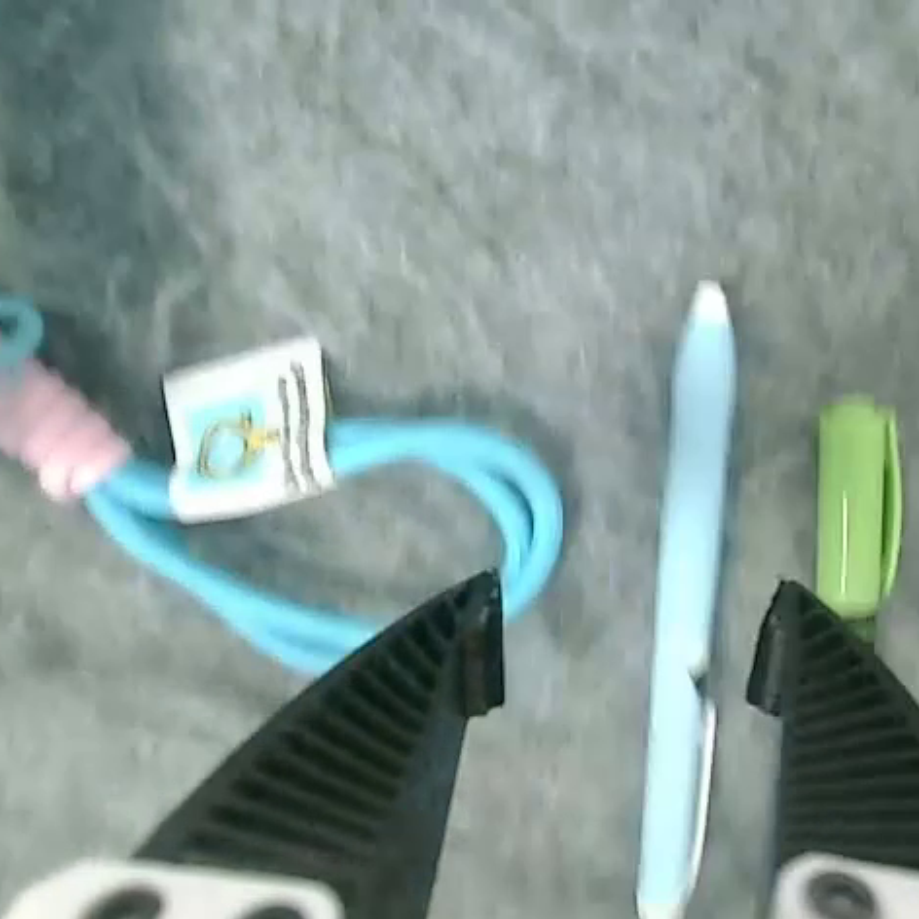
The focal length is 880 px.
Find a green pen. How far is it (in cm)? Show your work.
Position in the image: (855, 505)
Endpoints: (818, 517), (902, 519)
Span in pixels = √((902 - 818)² + (519 - 517)²) = 84 px
True span ≈ 1.6 cm
Distance from the camera = focal length × true span / span in pixels = 880 × 1.6 / 84 = 16.8 cm
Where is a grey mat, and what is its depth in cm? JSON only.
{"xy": [524, 158], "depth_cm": 15.9}
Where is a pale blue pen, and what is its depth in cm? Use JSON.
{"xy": [688, 544], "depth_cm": 17.5}
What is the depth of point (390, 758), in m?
0.095
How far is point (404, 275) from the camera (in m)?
0.162
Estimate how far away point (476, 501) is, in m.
0.174
